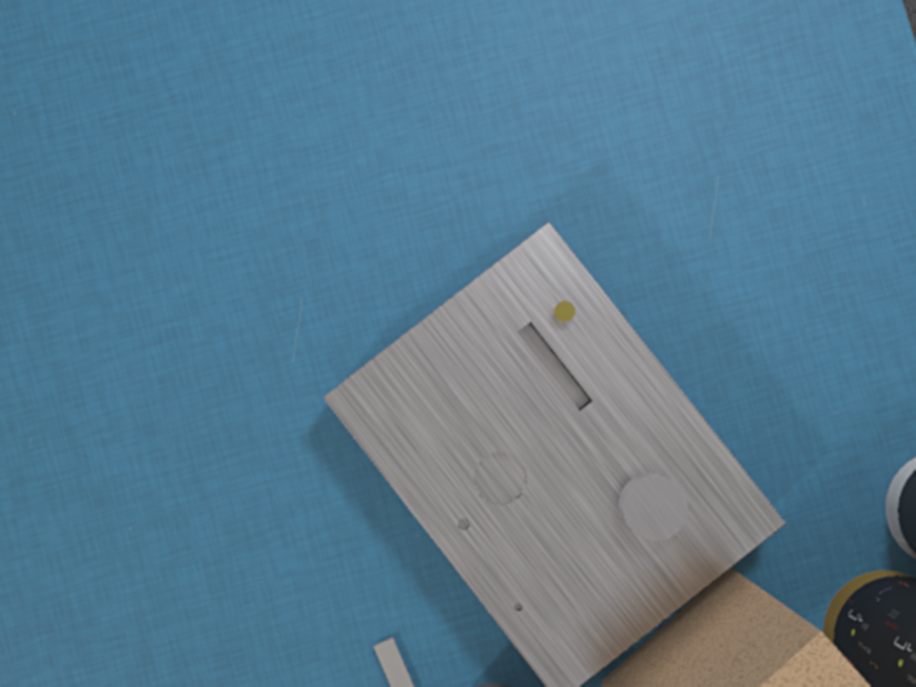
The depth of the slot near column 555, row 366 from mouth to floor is 0.6 inches.
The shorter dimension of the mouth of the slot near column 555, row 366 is 0.3 inches.
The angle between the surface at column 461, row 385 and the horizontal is 0°.
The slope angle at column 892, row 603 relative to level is 90°.
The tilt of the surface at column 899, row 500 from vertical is 0°.
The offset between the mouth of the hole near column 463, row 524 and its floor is 0.2 inches.
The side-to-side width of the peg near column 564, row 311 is 0.4 inches.
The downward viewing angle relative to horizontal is 88°.
